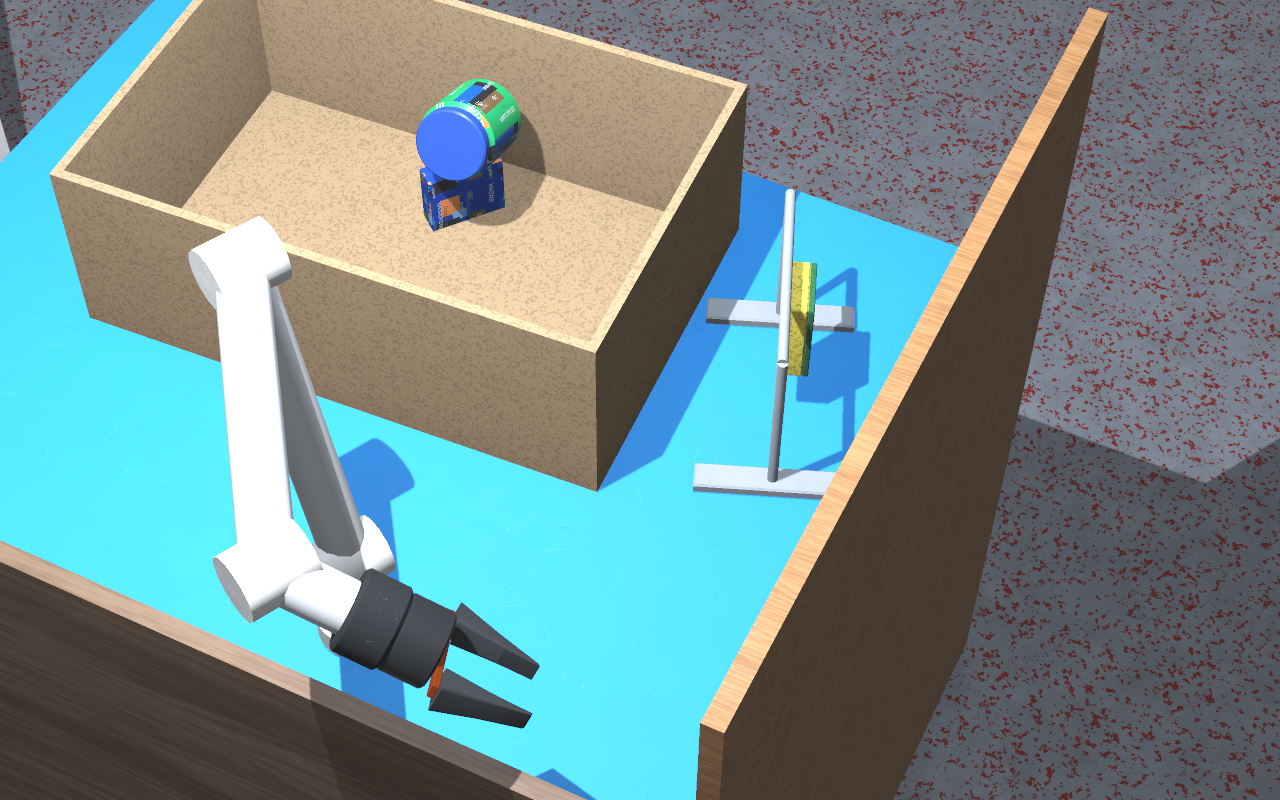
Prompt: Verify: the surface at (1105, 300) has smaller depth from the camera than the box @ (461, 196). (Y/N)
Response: N

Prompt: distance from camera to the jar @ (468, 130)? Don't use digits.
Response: eight feet

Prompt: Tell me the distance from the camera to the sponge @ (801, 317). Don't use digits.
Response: seven feet

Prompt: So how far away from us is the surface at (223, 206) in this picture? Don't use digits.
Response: eight feet

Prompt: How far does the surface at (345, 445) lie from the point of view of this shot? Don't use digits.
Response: eight feet

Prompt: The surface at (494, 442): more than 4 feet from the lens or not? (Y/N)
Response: Y

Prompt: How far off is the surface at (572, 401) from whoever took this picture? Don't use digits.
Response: seven feet

